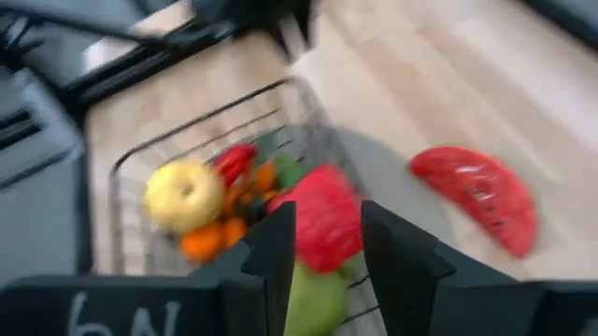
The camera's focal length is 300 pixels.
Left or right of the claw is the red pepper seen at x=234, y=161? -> left
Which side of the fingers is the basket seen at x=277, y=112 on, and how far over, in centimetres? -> 3.8 left
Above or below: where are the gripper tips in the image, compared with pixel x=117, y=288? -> above
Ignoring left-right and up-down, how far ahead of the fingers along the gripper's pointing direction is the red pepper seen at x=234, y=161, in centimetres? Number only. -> 22.8
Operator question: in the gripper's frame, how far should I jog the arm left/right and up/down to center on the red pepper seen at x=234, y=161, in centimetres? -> 8.0 left; 5.9 down
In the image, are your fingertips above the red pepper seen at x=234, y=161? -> no
